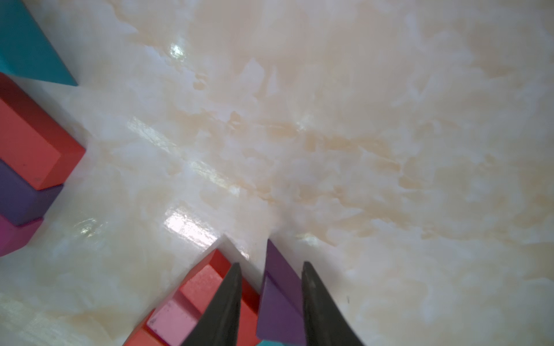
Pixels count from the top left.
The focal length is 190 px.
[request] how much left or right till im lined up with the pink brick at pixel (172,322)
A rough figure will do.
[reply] Left: 7 cm
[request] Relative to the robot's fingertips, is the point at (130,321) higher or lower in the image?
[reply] Lower
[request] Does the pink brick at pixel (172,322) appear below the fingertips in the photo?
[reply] Yes
